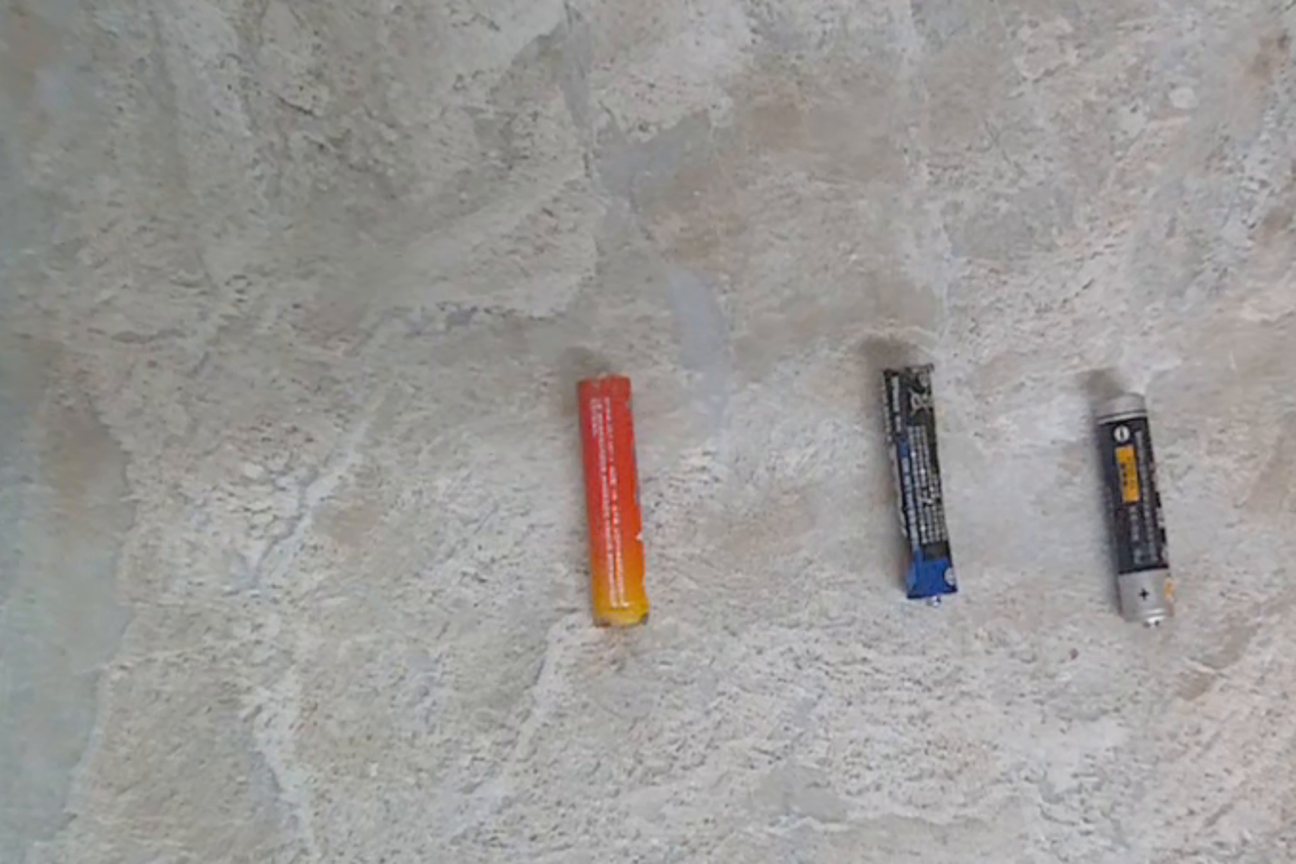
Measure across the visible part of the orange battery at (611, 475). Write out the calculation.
Real size ≈ 4.2 cm
Endpoints: (605, 377), (621, 626)
Size in the image = √((621 - 605)² + (626 - 377)²) = 250 px
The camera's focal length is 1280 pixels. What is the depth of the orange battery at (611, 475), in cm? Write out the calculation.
Depth = focal length × real size / size in the image = 1280 × 4.2 / 250 = 21.5 cm
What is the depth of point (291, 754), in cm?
22.6
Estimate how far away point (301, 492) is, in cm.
22.9
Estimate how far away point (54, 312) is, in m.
0.223
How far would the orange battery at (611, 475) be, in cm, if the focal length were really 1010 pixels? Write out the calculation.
Depth = focal length × real size / size in the image = 1010 × 4.2 / 250 = 17.0 cm
